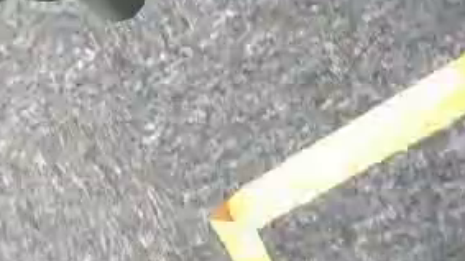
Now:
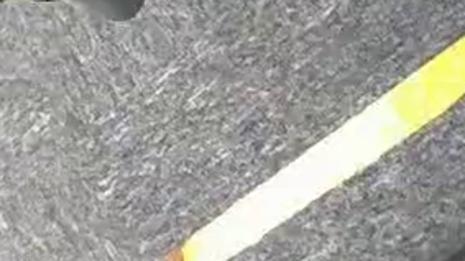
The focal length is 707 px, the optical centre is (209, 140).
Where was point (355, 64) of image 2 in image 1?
[433, 21]
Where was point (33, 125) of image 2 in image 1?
[78, 61]
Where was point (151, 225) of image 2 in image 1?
[198, 175]
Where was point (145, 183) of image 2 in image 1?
[194, 130]
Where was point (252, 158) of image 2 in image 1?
[311, 113]
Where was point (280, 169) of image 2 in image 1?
[340, 127]
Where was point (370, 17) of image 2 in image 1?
out of view
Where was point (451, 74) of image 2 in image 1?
out of view
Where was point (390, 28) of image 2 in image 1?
out of view
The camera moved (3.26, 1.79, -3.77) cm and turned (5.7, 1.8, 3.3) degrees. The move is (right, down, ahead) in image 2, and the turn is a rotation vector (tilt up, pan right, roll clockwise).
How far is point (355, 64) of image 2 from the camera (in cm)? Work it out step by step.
Match in image 1: (433, 21)
Lens distortion: small
Without the rotation = (433, 21) rotated by (-5.7, -1.8, -3.3) degrees = (401, 81)
Parallax in x = 401 - 355 = 46 px
Pixels from centre = 401 - 209 = 192 px
Depth = (focal length * move right - pixels from centre * move ahead) / parallax = (707 * 3.26 - 192 * (-3.77)) / 46 = (2304.82 - (-723.84)) / 46 = 3028.66 / 46 = 65.8 cm
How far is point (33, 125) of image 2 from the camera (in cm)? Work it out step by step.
Match in image 1: (78, 61)
Lens distortion: small
Without the rotation = (78, 61) rotated by (-5.7, -1.8, -3.3) degrees = (53, 140)
Parallax in x = 53 - 33 = 20 px
Pixels from centre = 53 - 209 = -156 px
Depth = (focal length * move right - pixels from centre * move ahead) / parallax = (707 * 3.26 - (-156) * (-3.77)) / 20 = (2304.82 - 588.12) / 20 = 1716.7 / 20 = 85.8 cm
